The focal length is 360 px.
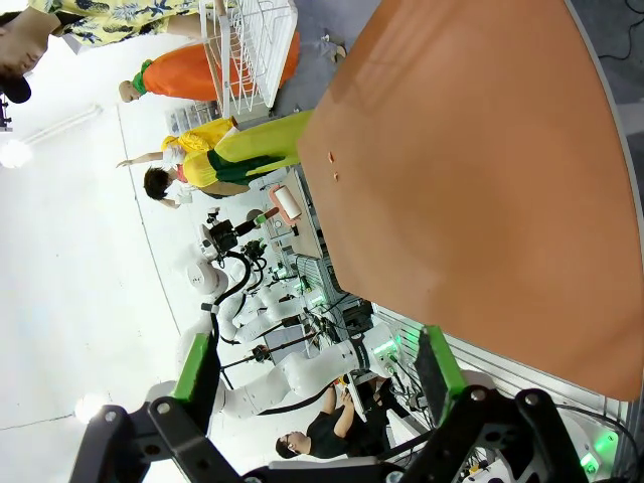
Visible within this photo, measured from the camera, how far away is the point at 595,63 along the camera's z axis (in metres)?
0.23

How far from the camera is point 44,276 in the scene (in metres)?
3.84

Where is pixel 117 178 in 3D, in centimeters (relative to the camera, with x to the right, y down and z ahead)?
(-278.7, -95.0, 434.3)

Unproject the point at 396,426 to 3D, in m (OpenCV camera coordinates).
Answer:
(0.322, 0.769, 1.430)

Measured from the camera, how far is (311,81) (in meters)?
3.09

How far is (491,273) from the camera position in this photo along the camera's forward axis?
494 mm

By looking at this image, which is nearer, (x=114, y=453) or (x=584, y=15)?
(x=114, y=453)

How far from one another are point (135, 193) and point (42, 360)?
263.5cm

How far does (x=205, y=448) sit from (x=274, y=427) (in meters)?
4.65

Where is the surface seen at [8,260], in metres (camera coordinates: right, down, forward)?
(-4.304, 0.157, 3.650)

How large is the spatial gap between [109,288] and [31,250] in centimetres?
132.0

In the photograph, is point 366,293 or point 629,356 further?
point 366,293

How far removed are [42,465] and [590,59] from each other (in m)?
6.03

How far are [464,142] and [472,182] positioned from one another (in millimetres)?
58

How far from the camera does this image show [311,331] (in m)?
3.10

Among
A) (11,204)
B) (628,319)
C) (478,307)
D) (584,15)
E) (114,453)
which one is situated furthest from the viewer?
(11,204)

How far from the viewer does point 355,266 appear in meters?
1.14

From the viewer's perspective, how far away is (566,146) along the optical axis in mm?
300

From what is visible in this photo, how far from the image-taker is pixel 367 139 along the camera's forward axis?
75.7 centimetres

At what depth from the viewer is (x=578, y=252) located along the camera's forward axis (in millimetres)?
325

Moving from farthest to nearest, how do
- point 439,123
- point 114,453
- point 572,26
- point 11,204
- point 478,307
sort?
point 11,204, point 478,307, point 439,123, point 572,26, point 114,453

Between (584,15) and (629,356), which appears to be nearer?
(629,356)

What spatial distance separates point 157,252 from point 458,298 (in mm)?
4462
